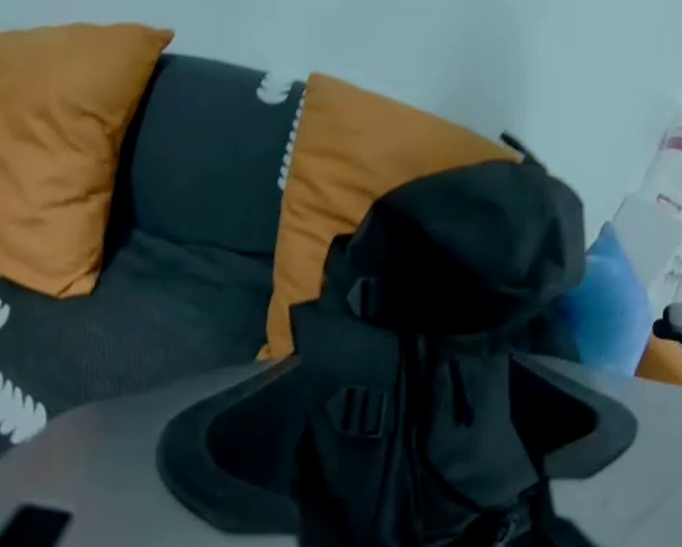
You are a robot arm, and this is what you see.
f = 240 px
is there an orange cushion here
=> yes
